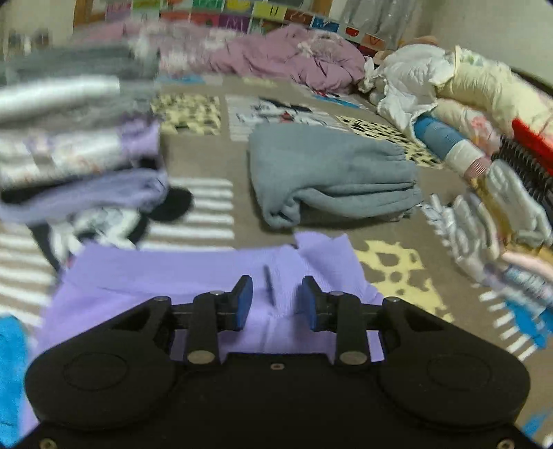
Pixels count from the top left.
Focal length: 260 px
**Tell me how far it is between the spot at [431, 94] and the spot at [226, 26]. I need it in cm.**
110.0 centimeters

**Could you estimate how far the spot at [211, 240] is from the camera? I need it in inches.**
9.1 inches

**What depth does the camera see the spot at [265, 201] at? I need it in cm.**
23.3 centimeters

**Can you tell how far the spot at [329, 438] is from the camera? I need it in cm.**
3.4 centimeters

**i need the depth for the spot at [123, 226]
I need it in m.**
0.217 meters

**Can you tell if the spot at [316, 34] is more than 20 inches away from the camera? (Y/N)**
Y

